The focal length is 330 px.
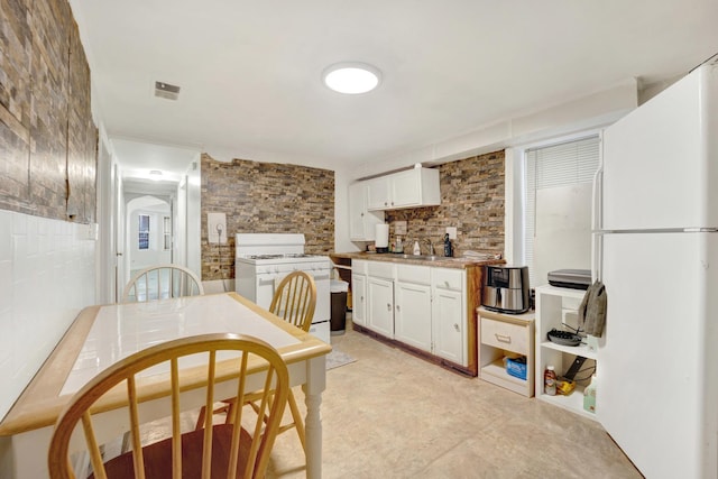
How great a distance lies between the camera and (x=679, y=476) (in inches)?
49.4

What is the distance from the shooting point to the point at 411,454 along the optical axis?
68.5 inches

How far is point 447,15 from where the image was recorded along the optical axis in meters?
1.51

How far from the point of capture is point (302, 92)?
7.56 ft

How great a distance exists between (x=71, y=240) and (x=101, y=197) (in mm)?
1487

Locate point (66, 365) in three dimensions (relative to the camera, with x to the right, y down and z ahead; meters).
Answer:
(-0.87, 0.37, 0.98)

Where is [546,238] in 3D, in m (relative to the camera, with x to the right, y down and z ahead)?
(1.61, -0.01, 2.82)

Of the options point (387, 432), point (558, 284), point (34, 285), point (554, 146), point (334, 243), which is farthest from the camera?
point (334, 243)

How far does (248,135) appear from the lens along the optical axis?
3307mm

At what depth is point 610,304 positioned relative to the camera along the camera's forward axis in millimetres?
1763

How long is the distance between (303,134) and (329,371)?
2.23 m

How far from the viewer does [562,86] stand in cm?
219

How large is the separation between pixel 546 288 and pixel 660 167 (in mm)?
1180

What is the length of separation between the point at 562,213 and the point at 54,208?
3133 millimetres

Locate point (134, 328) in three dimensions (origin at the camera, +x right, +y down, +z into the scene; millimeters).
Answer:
(-934, 368, 1369)

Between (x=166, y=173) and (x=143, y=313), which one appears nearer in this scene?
(x=143, y=313)

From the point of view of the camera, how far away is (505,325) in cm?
251

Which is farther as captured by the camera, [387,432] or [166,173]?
[166,173]

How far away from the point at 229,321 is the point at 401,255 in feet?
9.19

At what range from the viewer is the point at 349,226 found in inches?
188

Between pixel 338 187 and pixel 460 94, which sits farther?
pixel 338 187

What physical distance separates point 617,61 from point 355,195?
3.17 metres

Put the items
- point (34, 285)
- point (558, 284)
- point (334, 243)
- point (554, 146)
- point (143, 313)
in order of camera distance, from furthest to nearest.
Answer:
point (334, 243) > point (554, 146) > point (558, 284) > point (143, 313) > point (34, 285)
